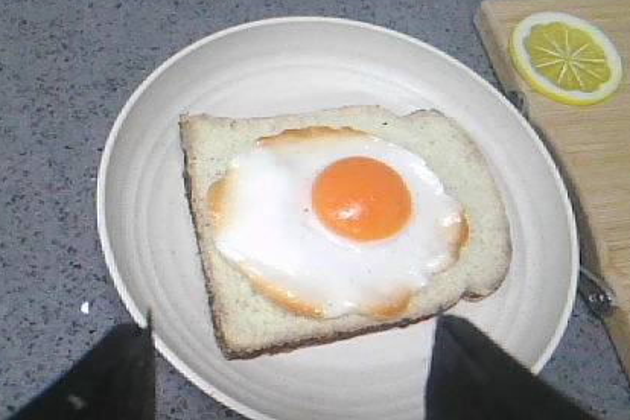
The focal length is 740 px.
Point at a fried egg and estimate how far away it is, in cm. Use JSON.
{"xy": [337, 219], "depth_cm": 29.8}
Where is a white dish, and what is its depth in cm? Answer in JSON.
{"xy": [350, 393], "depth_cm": 28.5}
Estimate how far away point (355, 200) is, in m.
0.302
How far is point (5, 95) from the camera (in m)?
0.334
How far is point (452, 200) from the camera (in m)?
0.316
